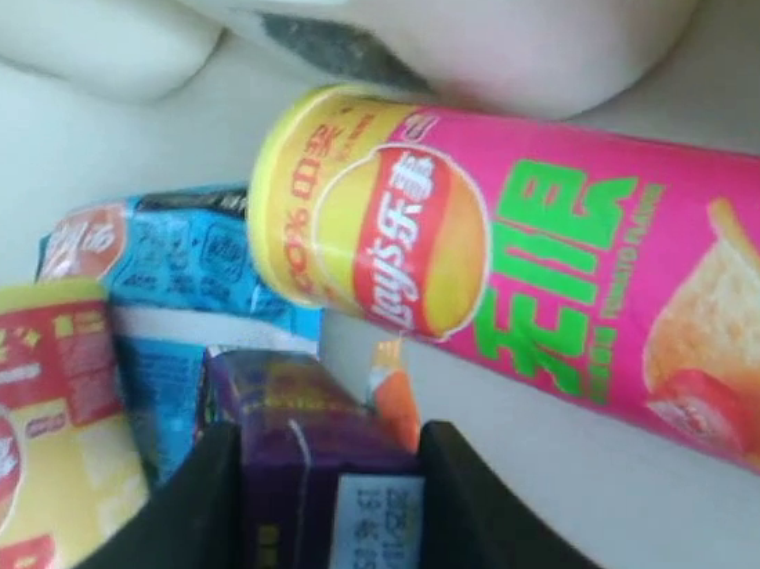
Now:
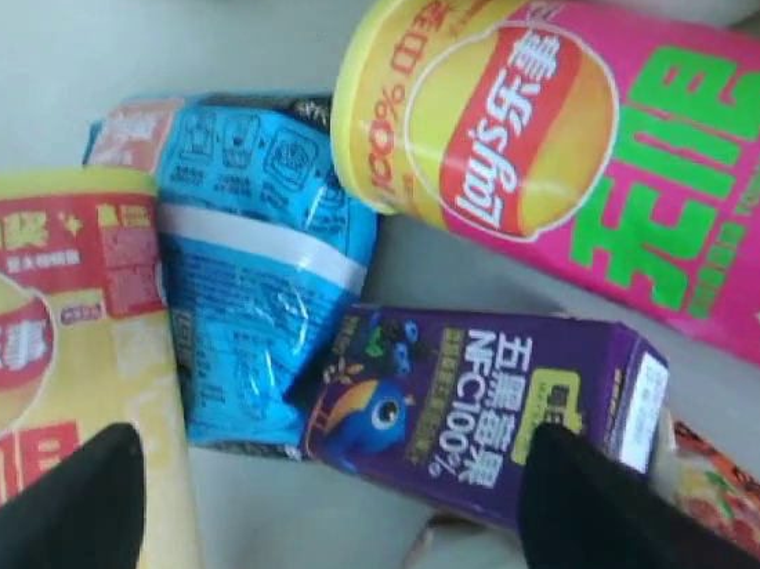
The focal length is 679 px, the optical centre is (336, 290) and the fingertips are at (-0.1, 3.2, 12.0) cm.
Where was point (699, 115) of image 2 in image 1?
[558, 227]
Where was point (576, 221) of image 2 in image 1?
[475, 326]
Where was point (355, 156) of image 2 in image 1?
[277, 269]
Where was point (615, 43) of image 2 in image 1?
[480, 159]
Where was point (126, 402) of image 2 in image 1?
[97, 509]
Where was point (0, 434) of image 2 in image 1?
out of view
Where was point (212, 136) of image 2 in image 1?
[154, 241]
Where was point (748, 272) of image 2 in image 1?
[627, 369]
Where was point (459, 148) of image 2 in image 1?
[363, 264]
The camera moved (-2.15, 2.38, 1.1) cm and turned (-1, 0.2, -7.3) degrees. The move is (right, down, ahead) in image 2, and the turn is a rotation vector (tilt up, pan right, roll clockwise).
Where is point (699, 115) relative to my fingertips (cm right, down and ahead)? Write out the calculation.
Same point in image 1: (558, 227)
Lens distortion: small
Corrected for the turn = (558, 227) rotated by (1, -0.2, 7.3) degrees = (563, 244)
Parallax in x = 563 - 699 = -136 px
Pixels from centre = 563 - 336 = 227 px
Depth = (focal length * move right - pixels from centre * move ahead) / parallax = (679 * (-2.15) - 227 * 1.1) / (-136) = (-1459.85 - 249.7) / (-136) = -1709.55 / (-136) = 12.6 cm
Right of the camera = (x - centre x) * depth / focal length = (699 - 336) * 12.6 / 679 = 6.7 cm
Down from the camera = (y - centre y) * depth / focal length = (115 - 290) * 12.6 / 679 = -3.2 cm
Offset = (right, down, depth) - fingertips = (6.7, -3.2, 12.6) - (-0.1, 3.2, 12.0) = (6.8, -6.4, 0.6) cm
Between the fingers? no
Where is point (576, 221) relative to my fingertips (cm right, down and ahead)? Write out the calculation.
Same point in image 1: (475, 326)
Lens distortion: small
Corrected for the turn = (475, 326) rotated by (1, -0.2, 7.3) degrees = (467, 331)
Parallax in y = 331 - 221 = 110 px
Pixels from centre = 331 - 290 = 41 px
Depth = (focal length * move down - pixels from centre * move ahead) / parallax = (679 * 2.38 - 41 * 1.1) / 110 = (1616.02 - 45.1) / 110 = 1570.92 / 110 = 14.3 cm
Right of the camera = (x - centre x) * depth / focal length = (576 - 336) * 14.3 / 679 = 5.1 cm
Down from the camera = (y - centre y) * depth / focal length = (221 - 290) * 14.3 / 679 = -1.5 cm
Offset = (right, down, depth) - fingertips = (5.1, -1.5, 14.3) - (-0.1, 3.2, 12.0) = (5.2, -4.7, 2.3) cm
Between the fingers? no
